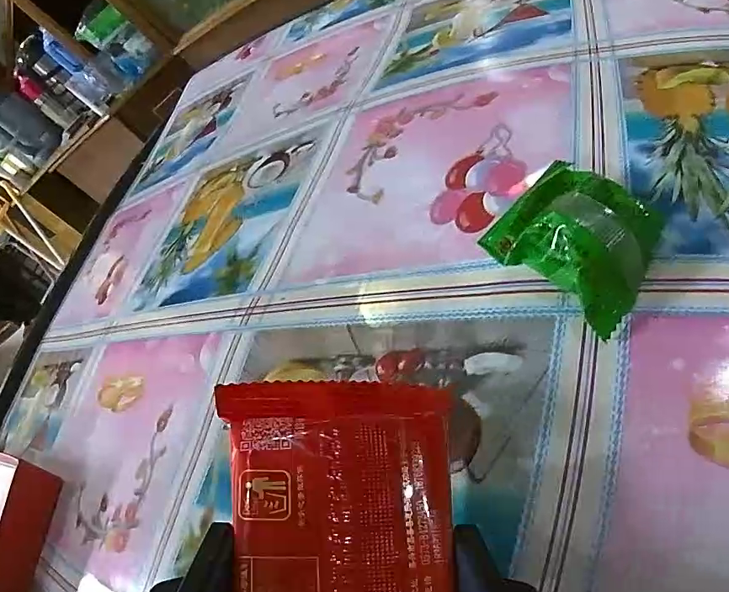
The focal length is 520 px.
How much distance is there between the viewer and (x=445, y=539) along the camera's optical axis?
0.10 meters

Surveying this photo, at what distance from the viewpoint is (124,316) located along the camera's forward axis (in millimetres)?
304

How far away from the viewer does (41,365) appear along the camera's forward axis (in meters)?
0.36

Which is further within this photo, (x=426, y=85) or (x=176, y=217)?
(x=176, y=217)

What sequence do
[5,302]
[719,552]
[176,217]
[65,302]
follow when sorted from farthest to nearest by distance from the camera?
[5,302] → [65,302] → [176,217] → [719,552]

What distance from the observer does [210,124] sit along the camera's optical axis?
440mm

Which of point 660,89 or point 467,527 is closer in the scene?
point 467,527

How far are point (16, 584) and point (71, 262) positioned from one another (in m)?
0.33

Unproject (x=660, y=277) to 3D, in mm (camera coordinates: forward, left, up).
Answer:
(131, -84, 9)

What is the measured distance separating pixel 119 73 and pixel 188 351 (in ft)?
4.49

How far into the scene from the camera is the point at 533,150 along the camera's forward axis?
19.1cm

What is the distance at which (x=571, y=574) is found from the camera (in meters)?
0.10

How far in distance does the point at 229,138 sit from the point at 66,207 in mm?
1802

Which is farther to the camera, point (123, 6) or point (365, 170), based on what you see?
point (123, 6)

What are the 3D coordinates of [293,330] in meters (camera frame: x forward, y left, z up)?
(0.200, 0.028, -0.013)

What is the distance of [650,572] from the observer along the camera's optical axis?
0.09 m

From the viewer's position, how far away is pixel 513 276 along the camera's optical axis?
0.519 feet

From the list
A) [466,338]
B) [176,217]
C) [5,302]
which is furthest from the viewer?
[5,302]

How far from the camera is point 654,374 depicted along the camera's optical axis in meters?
0.12

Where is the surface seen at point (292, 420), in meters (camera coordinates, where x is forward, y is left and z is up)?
(0.123, 0.018, -0.030)

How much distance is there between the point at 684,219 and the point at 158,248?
30.8 cm

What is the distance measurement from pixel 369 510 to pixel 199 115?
458 mm
